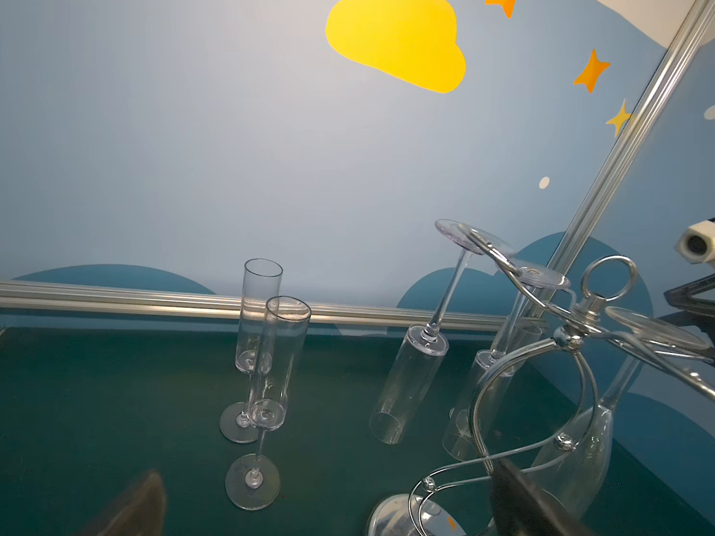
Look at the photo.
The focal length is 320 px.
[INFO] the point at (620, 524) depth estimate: 52 centimeters.
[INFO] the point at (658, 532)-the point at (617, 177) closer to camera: The point at (658, 532).
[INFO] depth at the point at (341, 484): 42 centimeters.
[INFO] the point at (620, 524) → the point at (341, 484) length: 45 centimeters.
